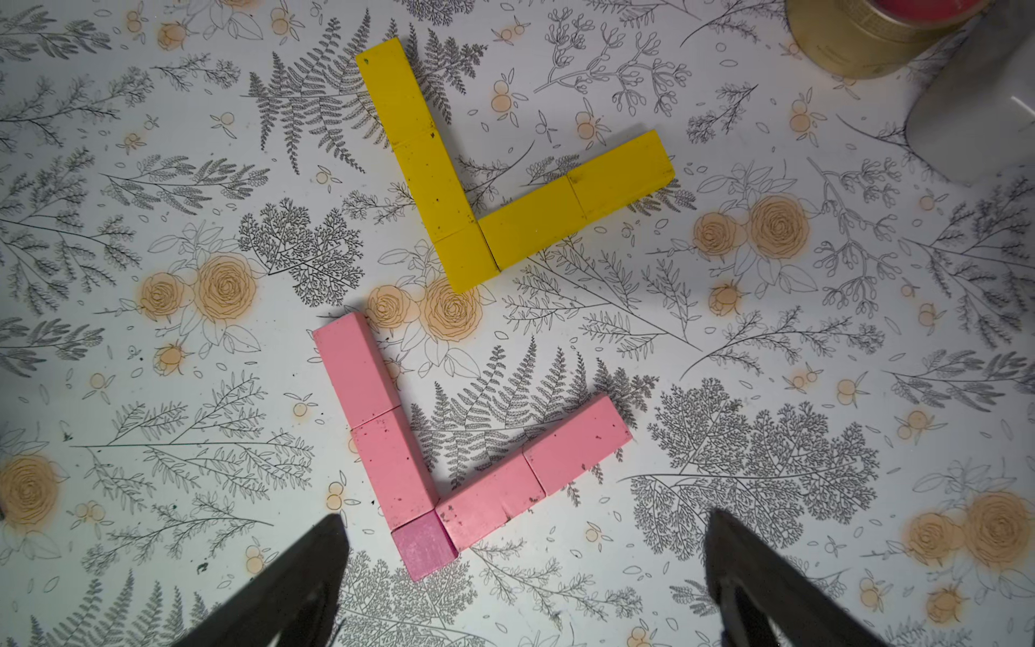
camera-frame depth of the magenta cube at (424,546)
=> 216 millimetres
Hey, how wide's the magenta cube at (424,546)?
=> 30 millimetres
